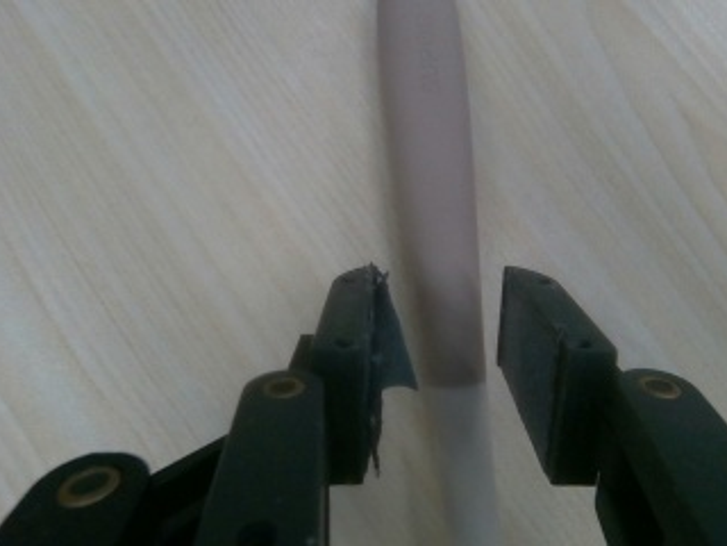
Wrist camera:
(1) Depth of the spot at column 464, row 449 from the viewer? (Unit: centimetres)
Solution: 12.7
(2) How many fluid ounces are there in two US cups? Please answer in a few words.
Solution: 16 US fluid ounces
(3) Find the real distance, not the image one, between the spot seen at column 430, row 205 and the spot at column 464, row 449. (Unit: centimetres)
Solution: 6.5
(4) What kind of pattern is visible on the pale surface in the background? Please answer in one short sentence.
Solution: The pale surface has a streaked wood-grain pattern.
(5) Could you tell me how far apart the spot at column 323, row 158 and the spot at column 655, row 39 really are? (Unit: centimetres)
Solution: 11.0
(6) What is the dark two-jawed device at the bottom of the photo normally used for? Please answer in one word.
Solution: Gripping
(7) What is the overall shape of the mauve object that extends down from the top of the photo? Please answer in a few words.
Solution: Long, narrow and nearly straight
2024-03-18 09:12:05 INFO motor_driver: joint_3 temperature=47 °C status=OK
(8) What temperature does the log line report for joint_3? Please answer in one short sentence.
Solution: The log line reports a temperature of 47 °C for joint_3.
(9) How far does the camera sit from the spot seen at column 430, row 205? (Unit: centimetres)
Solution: 13.2
